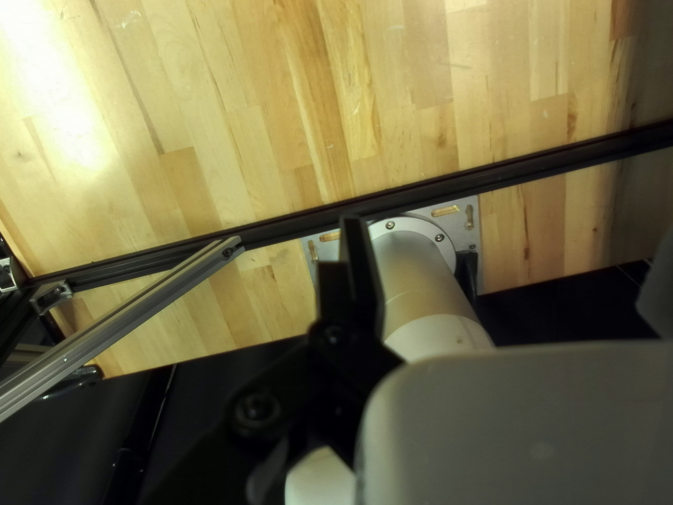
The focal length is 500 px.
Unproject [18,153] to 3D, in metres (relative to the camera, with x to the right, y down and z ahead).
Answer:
(-0.298, -0.093, 0.448)

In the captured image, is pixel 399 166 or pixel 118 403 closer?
pixel 399 166

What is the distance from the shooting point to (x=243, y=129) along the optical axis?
1.515ft

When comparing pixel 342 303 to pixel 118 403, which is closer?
pixel 342 303

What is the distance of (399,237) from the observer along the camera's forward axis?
495 millimetres

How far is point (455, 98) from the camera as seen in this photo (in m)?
0.47

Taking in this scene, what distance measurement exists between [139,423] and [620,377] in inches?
35.04

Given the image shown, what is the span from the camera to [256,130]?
0.46 m

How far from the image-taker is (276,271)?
542mm

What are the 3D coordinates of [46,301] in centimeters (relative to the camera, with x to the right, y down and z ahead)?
(-29.8, 5.0, 49.4)

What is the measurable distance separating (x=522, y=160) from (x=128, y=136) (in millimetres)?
380

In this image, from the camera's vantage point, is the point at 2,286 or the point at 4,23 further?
the point at 2,286

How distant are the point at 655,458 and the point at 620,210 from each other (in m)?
0.55

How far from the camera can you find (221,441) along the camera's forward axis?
3.48 inches

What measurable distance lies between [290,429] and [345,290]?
0.04 m

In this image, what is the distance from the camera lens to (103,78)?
16.75 inches

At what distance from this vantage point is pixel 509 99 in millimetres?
477
